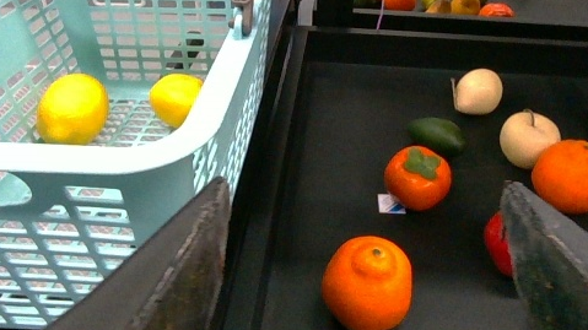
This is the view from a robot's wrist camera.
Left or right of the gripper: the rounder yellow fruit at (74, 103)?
left
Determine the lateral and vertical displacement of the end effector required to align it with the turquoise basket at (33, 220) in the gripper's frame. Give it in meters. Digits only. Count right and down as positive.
-0.15, 0.10
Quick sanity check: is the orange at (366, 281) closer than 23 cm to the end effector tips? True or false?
false
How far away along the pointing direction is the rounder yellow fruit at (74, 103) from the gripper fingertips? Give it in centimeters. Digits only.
32
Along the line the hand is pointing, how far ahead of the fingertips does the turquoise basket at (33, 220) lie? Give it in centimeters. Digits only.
9
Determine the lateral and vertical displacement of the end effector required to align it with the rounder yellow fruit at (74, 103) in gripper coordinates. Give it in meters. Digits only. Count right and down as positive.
-0.24, 0.17
